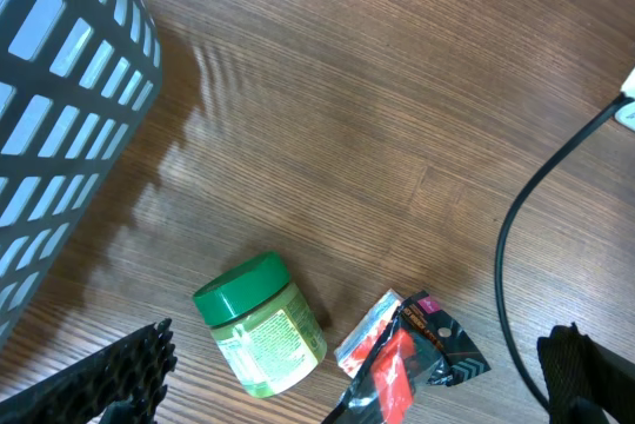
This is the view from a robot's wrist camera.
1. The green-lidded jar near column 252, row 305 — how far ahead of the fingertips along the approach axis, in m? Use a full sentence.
Only counting the approach direction, the green-lidded jar near column 252, row 305 is forward of the fingertip plane by 0.122 m.
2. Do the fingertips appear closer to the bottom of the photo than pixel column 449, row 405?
No.
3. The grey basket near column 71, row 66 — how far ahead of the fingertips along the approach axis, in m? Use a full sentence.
Only counting the approach direction, the grey basket near column 71, row 66 is forward of the fingertip plane by 0.095 m.
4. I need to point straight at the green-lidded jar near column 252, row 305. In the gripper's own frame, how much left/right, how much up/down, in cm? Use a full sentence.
The sideways and vertical offset from the gripper's axis to the green-lidded jar near column 252, row 305 is 6.6 cm to the left and 8.8 cm down.
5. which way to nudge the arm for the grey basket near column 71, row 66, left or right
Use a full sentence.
For alignment with the grey basket near column 71, row 66, the direction of travel is left.
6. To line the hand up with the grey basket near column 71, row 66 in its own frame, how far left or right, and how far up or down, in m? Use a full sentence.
The sideways and vertical offset from the gripper's axis to the grey basket near column 71, row 66 is 0.116 m to the left and 0.058 m up.
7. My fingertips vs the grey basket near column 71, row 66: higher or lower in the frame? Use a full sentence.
The fingertips are lower in the frame.
